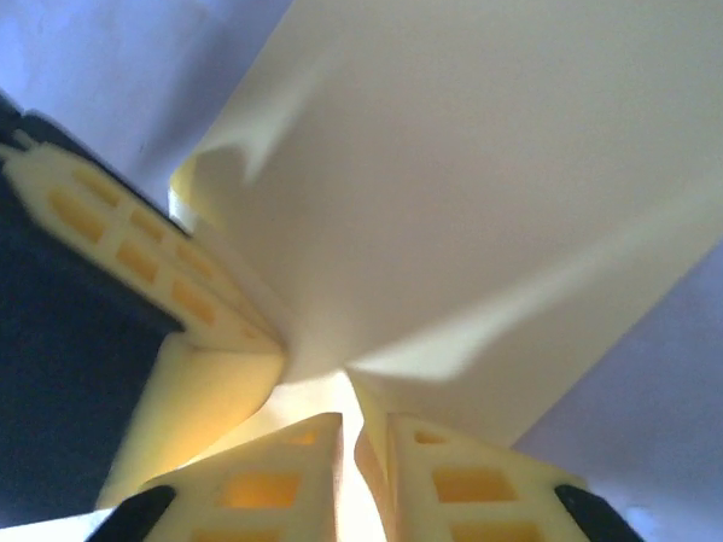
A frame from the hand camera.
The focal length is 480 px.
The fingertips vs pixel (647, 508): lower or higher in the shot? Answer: higher
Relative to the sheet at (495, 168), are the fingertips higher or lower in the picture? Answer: lower
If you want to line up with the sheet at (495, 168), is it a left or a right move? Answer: right
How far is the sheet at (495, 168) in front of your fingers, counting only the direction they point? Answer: 2.1 centimetres
